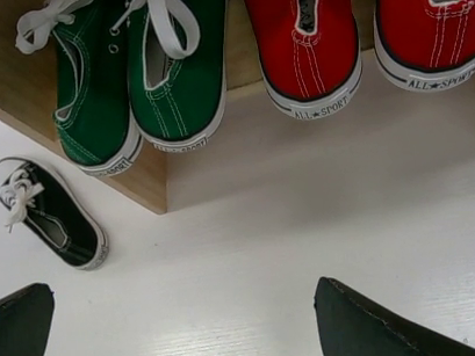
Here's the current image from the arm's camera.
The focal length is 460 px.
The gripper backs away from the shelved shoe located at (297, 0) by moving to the left.
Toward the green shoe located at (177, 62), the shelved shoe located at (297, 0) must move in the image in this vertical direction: down.
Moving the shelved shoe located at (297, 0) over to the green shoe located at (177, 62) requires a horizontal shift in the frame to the left.
